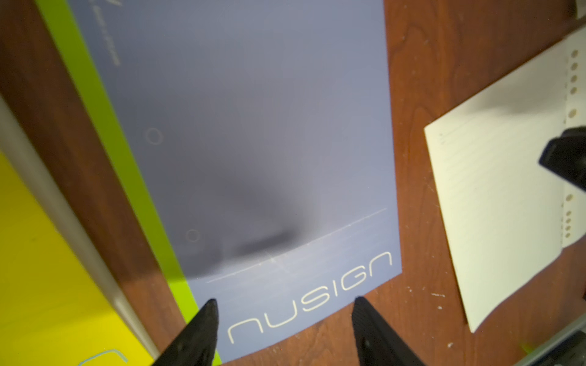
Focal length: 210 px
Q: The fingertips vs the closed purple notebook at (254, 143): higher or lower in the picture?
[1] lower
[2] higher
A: 1
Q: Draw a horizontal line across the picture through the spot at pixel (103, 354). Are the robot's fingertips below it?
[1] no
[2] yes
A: 1
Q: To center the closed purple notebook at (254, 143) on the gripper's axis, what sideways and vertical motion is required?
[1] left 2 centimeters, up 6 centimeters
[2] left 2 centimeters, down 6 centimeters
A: 1
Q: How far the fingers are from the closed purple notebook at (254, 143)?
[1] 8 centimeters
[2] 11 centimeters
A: 1
